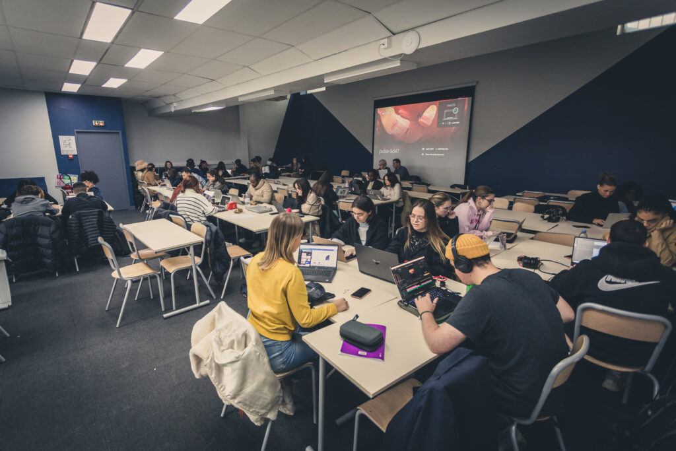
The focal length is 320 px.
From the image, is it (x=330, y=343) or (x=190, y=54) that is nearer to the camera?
(x=330, y=343)

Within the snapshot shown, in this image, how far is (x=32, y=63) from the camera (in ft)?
17.4

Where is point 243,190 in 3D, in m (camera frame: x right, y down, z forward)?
(-2.64, -0.98, 8.88)

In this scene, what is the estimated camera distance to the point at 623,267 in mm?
2021

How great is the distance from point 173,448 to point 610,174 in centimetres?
801

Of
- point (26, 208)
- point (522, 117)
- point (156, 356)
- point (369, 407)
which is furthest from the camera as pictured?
point (522, 117)

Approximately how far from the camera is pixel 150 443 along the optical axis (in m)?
2.07

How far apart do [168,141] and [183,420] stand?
11.1 m

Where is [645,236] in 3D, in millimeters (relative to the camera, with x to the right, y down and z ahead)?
(2155, 79, 2217)

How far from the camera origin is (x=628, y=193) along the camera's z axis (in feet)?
16.5

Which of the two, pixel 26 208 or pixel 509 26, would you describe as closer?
pixel 509 26

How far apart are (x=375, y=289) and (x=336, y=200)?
12.1ft

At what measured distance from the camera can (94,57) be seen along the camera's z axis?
501 centimetres

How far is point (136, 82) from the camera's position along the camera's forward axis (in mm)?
7031

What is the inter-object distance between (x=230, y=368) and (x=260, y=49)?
177 inches

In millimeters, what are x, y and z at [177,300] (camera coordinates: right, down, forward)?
(-2034, 952, 3998)

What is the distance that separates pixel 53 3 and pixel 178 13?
112 cm

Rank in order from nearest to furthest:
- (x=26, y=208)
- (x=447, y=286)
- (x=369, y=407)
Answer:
(x=369, y=407)
(x=447, y=286)
(x=26, y=208)

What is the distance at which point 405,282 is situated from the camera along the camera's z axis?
216 cm

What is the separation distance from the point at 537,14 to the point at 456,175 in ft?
18.3

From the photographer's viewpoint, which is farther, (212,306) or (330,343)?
(212,306)

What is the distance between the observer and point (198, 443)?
6.78ft

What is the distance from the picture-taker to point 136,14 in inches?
132
